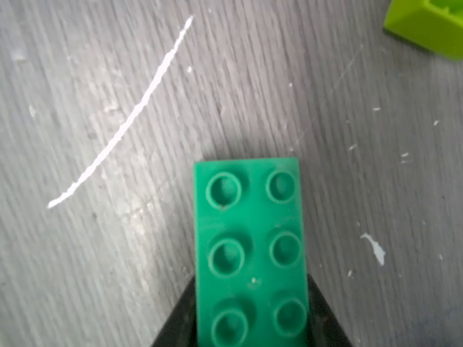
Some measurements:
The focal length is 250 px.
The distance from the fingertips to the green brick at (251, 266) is 33 mm.
